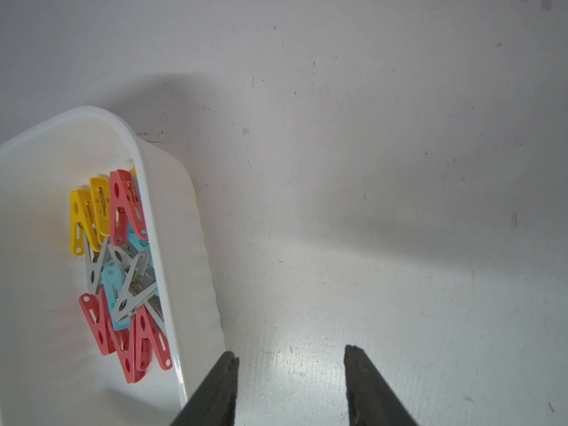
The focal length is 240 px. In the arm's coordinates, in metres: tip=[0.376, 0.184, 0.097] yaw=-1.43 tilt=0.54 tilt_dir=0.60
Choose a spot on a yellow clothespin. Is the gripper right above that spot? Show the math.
Yellow clothespin: at (99, 185)
Going straight down, the gripper lands at: (300, 296)
Gap right in the picture ≈ -0.169 m
Gap up in the picture ≈ 0.077 m
Picture right, in the arm's axes = (cos(yaw), sin(yaw)) = (cos(-1.43), sin(-1.43)) = (0.140, -0.990)
Picture up, in the arm's axes = (-sin(yaw), cos(yaw)) = (0.990, 0.140)
Move = gap right × picture right + gap up × picture up = -0.169 × (0.140, -0.990) + 0.077 × (0.990, 0.140) = (0.053, 0.178) m
Target = tip + move = (0.376, 0.184) + (0.053, 0.178) = (0.429, 0.362) m
Distance to move = √(0.053² + 0.178²) = 0.186 m
Lined up (within 0.02 m)? 0.186 ≥ 0.02, so no
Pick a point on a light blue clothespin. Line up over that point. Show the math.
Light blue clothespin: at (113, 277)
Going straight down, the gripper lands at: (300, 296)
Gap right in the picture ≈ -0.144 m
Gap up in the picture ≈ 0.007 m
Picture right, in the arm's axes = (cos(yaw), sin(yaw)) = (cos(-1.43), sin(-1.43)) = (0.140, -0.990)
Picture up, in the arm's axes = (-sin(yaw), cos(yaw)) = (0.990, 0.140)
Move = gap right × picture right + gap up × picture up = -0.144 × (0.140, -0.990) + 0.007 × (0.990, 0.140) = (-0.013, 0.144) m
Target = tip + move = (0.376, 0.184) + (-0.013, 0.144) = (0.363, 0.328) m
Distance to move = √((-0.013)² + 0.144²) = 0.145 m
Already lined up (within 0.02 m)? 0.145 ≥ 0.02, so no
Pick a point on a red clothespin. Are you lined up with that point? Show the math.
Red clothespin: at (125, 200)
Going straight down, the gripper lands at: (300, 296)
Gap right in the picture ≈ -0.130 m
Gap up in the picture ≈ 0.064 m
Picture right, in the arm's axes = (cos(yaw), sin(yaw)) = (cos(-1.43), sin(-1.43)) = (0.140, -0.990)
Picture up, in the arm's axes = (-sin(yaw), cos(yaw)) = (0.990, 0.140)
Move = gap right × picture right + gap up × picture up = -0.130 × (0.140, -0.990) + 0.064 × (0.990, 0.140) = (0.045, 0.138) m
Target = tip + move = (0.376, 0.184) + (0.045, 0.138) = (0.421, 0.322) m
Distance to move = √(0.045² + 0.138²) = 0.145 m
Lined up (within 0.02 m)? 0.145 ≥ 0.02, so no
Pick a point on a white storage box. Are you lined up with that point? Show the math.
White storage box: at (54, 380)
Going straight down, the gripper lands at: (300, 296)
Gap right in the picture ≈ -0.188 m
Gap up in the picture ≈ -0.068 m
Picture right, in the arm's axes = (cos(yaw), sin(yaw)) = (cos(-1.43), sin(-1.43)) = (0.140, -0.990)
Picture up, in the arm's axes = (-sin(yaw), cos(yaw)) = (0.990, 0.140)
Move = gap right × picture right + gap up × picture up = -0.188 × (0.140, -0.990) + (-0.068) × (0.990, 0.140) = (-0.094, 0.177) m
Target = tip + move = (0.376, 0.184) + (-0.094, 0.177) = (0.282, 0.361) m
Distance to move = √((-0.094)² + 0.177²) = 0.200 m
Lined up (within 0.02 m)? 0.200 ≥ 0.02, so no
